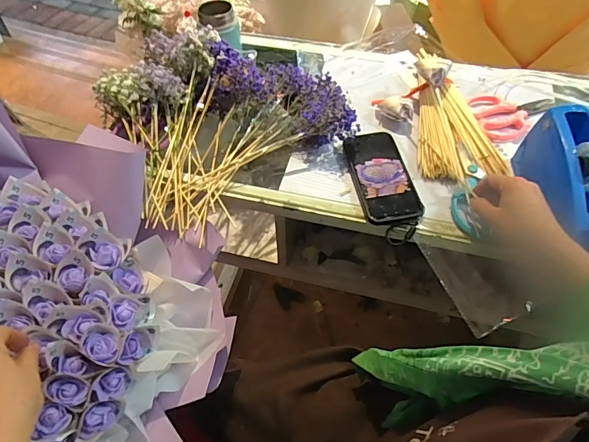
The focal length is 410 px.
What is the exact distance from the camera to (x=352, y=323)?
126.6 cm

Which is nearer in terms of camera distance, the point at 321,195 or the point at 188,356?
the point at 188,356

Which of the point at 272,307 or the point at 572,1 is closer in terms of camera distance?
the point at 572,1

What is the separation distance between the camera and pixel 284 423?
0.523 m

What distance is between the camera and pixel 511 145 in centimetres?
62.3

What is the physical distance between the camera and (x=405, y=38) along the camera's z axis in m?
0.785

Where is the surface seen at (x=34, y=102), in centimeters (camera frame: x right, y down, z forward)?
(-136.5, -62.3, 216.6)

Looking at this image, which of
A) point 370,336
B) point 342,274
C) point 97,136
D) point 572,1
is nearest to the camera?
point 97,136

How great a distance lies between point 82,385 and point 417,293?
19.15 inches

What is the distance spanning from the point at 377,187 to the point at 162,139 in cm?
31.9

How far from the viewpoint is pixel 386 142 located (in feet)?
2.020

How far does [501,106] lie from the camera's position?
664 millimetres

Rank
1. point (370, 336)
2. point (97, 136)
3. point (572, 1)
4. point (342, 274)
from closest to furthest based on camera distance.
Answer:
1. point (97, 136)
2. point (342, 274)
3. point (572, 1)
4. point (370, 336)

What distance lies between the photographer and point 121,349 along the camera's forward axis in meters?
0.436

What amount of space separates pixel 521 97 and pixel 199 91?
551 millimetres

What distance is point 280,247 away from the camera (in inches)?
26.82

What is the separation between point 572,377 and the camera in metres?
0.213

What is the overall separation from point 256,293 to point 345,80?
31.01 inches

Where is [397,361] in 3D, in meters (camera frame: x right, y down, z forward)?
(0.096, 0.131, 0.387)

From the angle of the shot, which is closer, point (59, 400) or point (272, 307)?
point (59, 400)

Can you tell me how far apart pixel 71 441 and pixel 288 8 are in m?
1.209

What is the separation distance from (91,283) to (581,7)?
0.938 meters

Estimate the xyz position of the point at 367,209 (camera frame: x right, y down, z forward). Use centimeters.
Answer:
(9.9, -1.5, 55.2)
